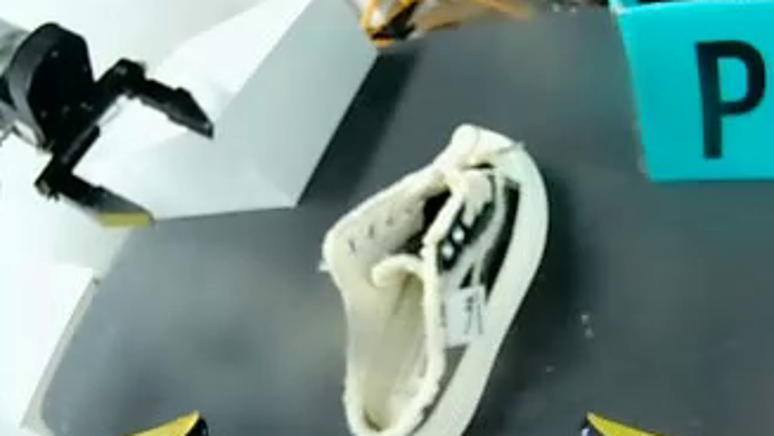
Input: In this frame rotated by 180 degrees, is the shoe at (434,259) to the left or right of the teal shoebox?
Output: right
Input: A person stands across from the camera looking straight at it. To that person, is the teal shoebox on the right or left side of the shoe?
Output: left
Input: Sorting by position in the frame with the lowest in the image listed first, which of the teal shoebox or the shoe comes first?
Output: the shoe
